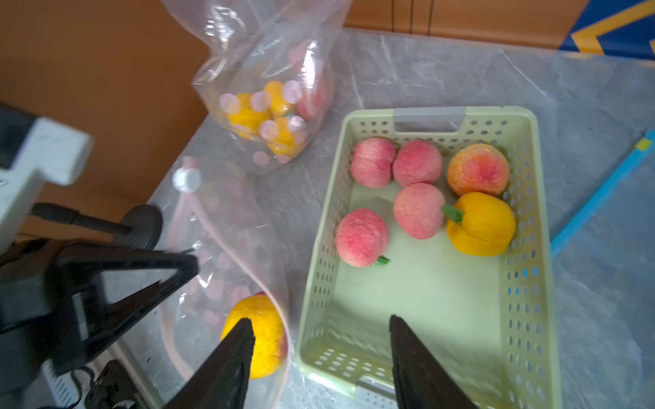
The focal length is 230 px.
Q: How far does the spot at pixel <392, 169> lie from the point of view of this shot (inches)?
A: 12.4in
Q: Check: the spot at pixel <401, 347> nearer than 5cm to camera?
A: no
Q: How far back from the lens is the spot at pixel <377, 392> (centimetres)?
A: 20.3cm
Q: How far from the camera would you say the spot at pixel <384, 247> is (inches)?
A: 11.3in
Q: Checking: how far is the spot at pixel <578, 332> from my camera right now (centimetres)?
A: 23.5cm
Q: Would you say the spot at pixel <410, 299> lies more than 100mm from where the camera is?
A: yes
